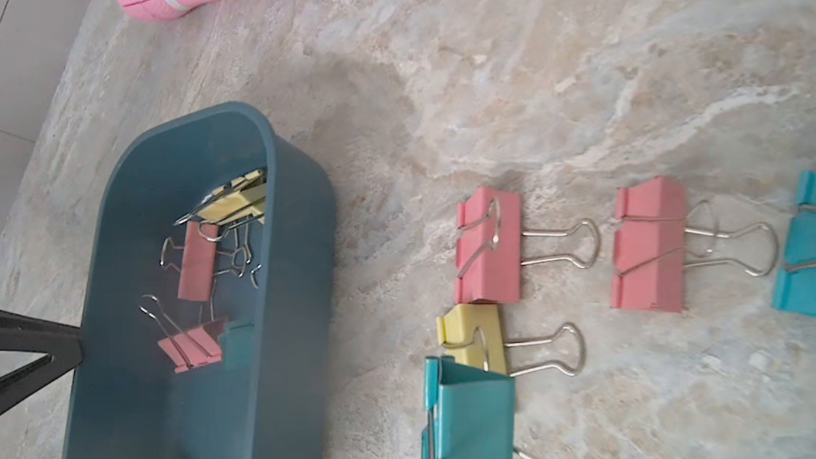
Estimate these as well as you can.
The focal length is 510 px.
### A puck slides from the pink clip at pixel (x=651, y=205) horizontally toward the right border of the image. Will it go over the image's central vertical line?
No

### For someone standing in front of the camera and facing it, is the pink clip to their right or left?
Left

